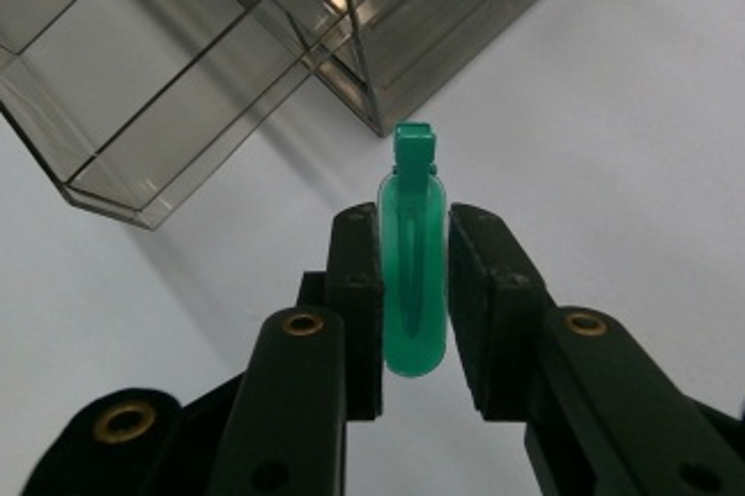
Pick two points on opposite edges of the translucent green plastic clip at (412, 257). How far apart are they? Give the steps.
Real span ≈ 5.0 cm
Endpoints: (409, 122), (415, 377)
Span in pixels = sqrt((415 - 409)^2 + (377 - 122)^2) = 255 px
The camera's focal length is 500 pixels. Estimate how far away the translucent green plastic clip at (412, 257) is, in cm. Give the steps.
Depth = focal length * real span / span in pixels = 500 * 5.0 / 255 = 9.8 cm
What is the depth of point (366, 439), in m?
0.18
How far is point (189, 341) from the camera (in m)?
0.20
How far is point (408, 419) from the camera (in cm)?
17.7
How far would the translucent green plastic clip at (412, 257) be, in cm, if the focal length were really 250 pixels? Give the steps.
Depth = focal length * real span / span in pixels = 250 * 5.0 / 255 = 4.9 cm
